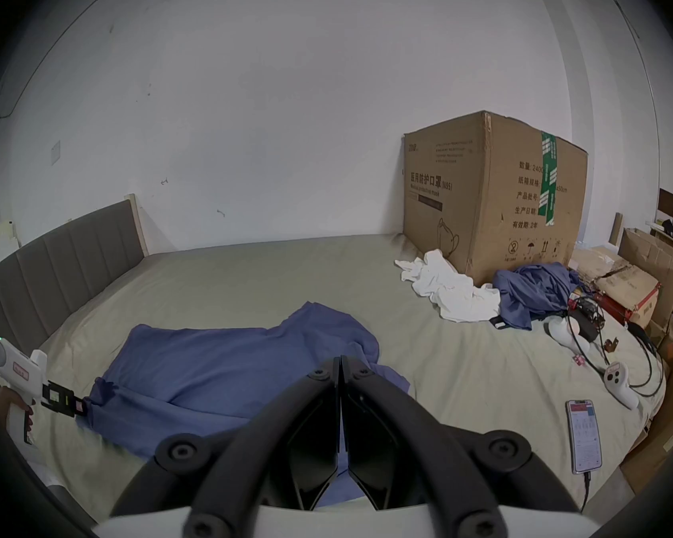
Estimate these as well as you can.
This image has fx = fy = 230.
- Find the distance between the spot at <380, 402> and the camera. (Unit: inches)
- The depth is 2.7 in.
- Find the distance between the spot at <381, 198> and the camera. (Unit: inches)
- The depth is 41.5 in.
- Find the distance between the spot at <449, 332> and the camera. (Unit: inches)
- The depth is 17.4 in.
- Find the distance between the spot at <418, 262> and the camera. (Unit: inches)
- The depth is 28.1 in.
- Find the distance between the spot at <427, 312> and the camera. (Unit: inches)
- The depth is 20.3 in.
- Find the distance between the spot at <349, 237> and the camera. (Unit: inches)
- The depth is 42.4 in.
